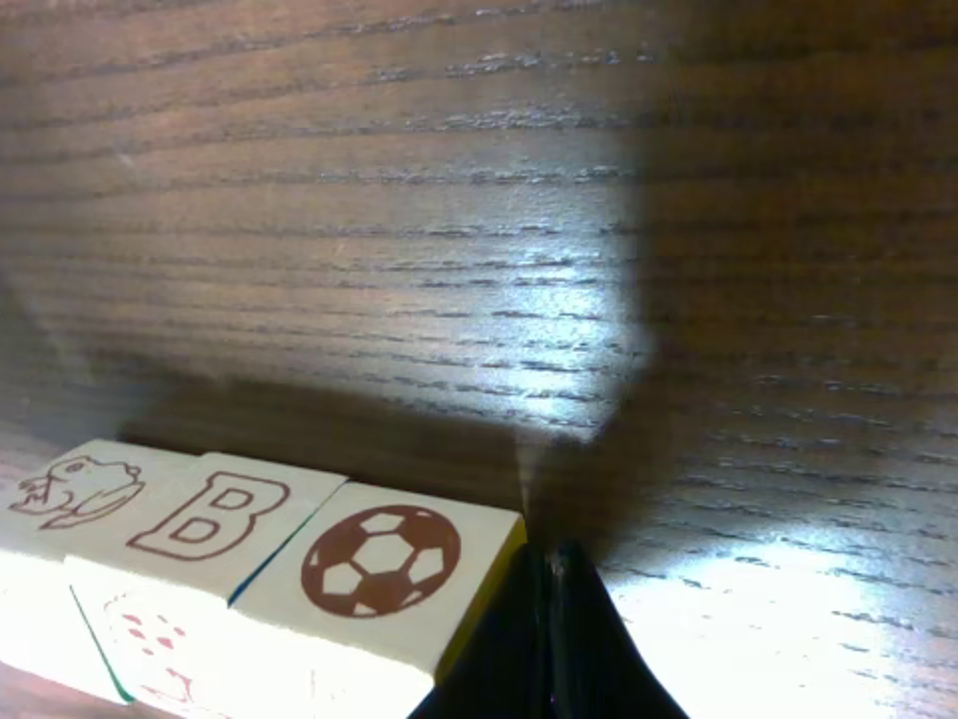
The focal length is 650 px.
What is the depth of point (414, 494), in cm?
10.1
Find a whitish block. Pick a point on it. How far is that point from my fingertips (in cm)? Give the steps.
Where the fingertips would meet: at (533, 595), depth ≈ 9.5 cm
Whitish block: at (6, 540), depth ≈ 9.8 cm
Ahead = object depth - fingertip depth = 9.8 - 9.5 = 0.3 cm
Right of the fingertips ≈ -8.1 cm
Down from the fingertips ≈ -0.7 cm
Distance = sqrt(ahead^2 + right^2 + down^2) = sqrt(0.3^2 + (-8.1)^2 + (-0.7)^2) = 8.1 cm
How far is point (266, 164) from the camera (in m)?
0.09
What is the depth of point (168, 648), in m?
0.09
